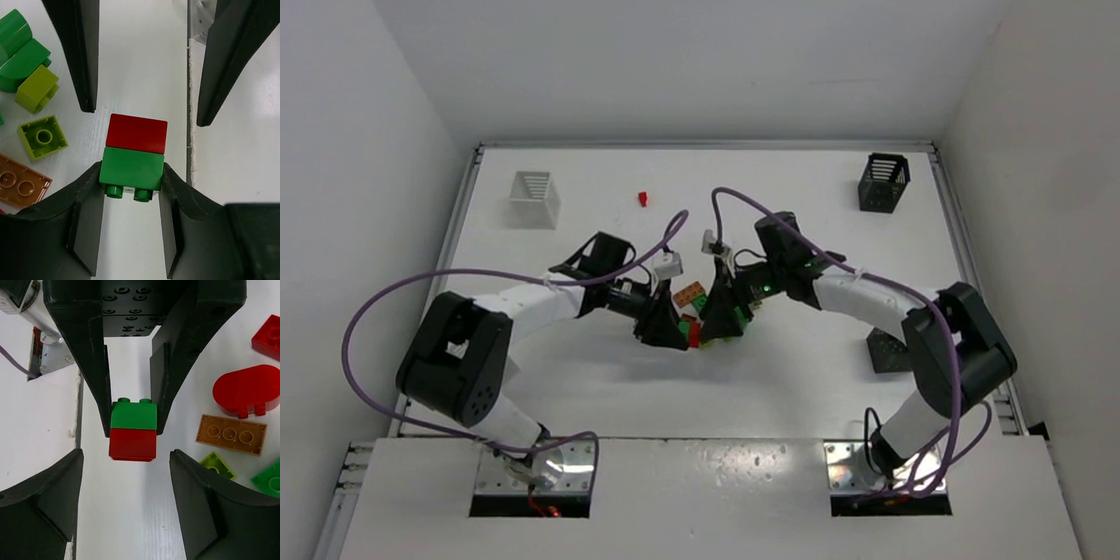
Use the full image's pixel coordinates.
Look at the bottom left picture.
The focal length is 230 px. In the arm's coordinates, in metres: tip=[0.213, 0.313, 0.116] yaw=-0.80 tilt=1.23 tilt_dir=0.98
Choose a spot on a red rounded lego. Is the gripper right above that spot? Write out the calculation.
Red rounded lego: pixel (248, 387)
Spot straight below the gripper: (129, 457)
Offset right in the image: about 0.078 m
Offset up in the image: about 0.073 m
Image right, in the arm's axes = (cos(yaw), sin(yaw)) = (cos(-0.80), sin(-0.80)) = (0.697, -0.717)
Image up, in the arm's axes = (-sin(yaw), cos(yaw)) = (0.717, 0.697)
Move = offset right * image right + offset up * image up = 0.078 * (0.697, -0.717) + 0.073 * (0.717, 0.697) = (0.107, -0.005) m
Goal = tip + move = (0.213, 0.313) + (0.107, -0.005) = (0.320, 0.308) m
Distance to move = sqrt(0.107^2 + (-0.005)^2) = 0.107 m
Lined up (within 0.02 m)? 0.107 >= 0.02, so no
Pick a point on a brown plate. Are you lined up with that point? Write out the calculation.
Brown plate: pixel (230, 434)
Spot straight below the gripper: (129, 457)
Offset right in the image: about 0.054 m
Offset up in the image: about 0.035 m
Image right, in the arm's axes = (cos(yaw), sin(yaw)) = (cos(-0.80), sin(-0.80)) = (0.697, -0.717)
Image up, in the arm's axes = (-sin(yaw), cos(yaw)) = (0.717, 0.697)
Move = offset right * image right + offset up * image up = 0.054 * (0.697, -0.717) + 0.035 * (0.717, 0.697) = (0.063, -0.014) m
Goal = tip + move = (0.213, 0.313) + (0.063, -0.014) = (0.276, 0.299) m
Distance to move = sqrt(0.063^2 + (-0.014)^2) = 0.065 m
Lined up (within 0.02 m)? 0.065 >= 0.02, so no
